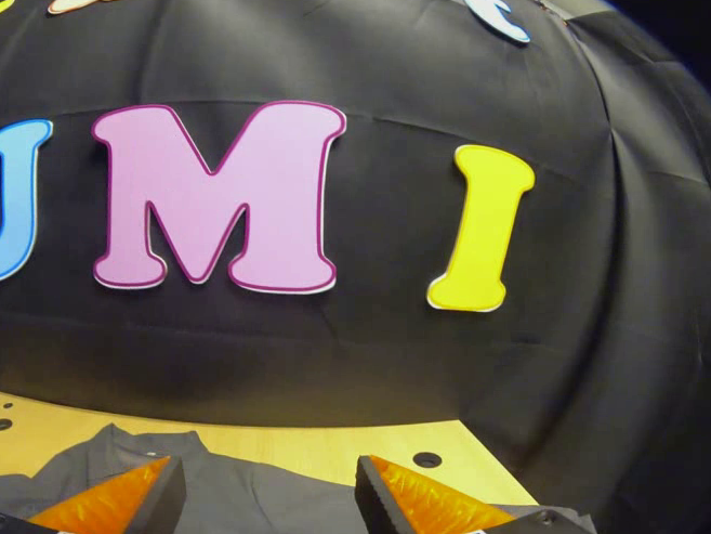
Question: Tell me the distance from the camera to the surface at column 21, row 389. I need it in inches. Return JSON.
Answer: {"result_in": 17.2}

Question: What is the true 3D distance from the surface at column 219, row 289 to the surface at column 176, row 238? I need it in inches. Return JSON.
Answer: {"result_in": 4.5}

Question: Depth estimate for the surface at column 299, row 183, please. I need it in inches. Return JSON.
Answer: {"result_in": 19.6}

